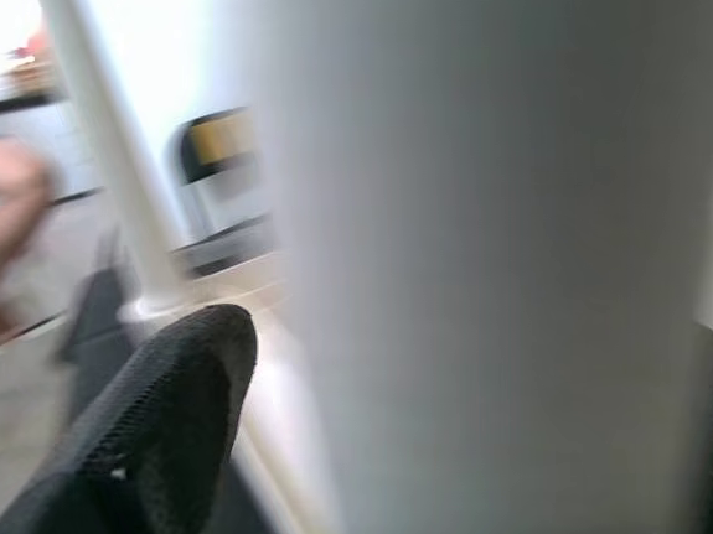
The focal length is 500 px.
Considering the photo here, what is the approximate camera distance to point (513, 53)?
0.033 m

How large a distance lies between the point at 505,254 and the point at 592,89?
1.3 centimetres

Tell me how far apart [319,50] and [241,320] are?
0.047m

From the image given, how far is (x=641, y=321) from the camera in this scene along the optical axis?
39 millimetres

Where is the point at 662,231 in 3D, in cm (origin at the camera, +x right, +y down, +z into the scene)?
(2.3, -0.3, 3.6)

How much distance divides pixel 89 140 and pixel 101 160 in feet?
0.043

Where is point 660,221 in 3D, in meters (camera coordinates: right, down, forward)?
(0.022, -0.003, 0.036)

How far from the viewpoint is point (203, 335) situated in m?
0.078

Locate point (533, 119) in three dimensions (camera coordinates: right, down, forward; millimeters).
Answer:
(12, -10, 34)

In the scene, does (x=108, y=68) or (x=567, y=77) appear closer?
(x=567, y=77)

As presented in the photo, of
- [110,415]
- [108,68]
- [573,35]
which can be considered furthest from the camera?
[108,68]

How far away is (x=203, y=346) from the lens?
0.248 feet

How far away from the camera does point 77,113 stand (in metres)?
0.299

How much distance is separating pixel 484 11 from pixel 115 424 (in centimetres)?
5.8

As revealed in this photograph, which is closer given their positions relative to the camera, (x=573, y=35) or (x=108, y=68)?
(x=573, y=35)

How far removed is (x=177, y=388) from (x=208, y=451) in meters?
0.012

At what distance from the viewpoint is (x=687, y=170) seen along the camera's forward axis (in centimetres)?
3.5

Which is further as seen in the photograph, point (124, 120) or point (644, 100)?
point (124, 120)

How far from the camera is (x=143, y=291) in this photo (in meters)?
0.356

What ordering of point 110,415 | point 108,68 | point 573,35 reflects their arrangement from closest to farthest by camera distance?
1. point 573,35
2. point 110,415
3. point 108,68

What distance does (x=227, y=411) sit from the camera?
7.8 cm

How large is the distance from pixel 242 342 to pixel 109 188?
0.282 meters

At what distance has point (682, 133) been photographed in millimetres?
34
